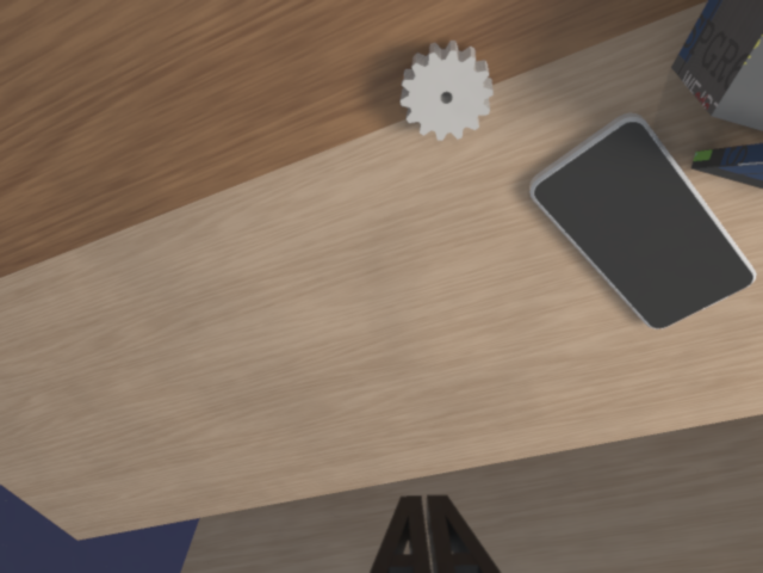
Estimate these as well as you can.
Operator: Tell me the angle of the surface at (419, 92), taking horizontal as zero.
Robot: 0°
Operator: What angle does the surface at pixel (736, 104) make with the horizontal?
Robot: 0°
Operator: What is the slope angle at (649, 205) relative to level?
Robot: 0°
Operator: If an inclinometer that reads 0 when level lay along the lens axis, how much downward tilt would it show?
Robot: 51°
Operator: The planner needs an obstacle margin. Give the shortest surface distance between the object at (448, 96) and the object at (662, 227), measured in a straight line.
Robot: 0.050 m
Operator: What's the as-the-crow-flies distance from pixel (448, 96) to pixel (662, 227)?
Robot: 0.150 m
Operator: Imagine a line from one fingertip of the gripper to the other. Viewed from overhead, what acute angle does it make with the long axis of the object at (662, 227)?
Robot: 46°
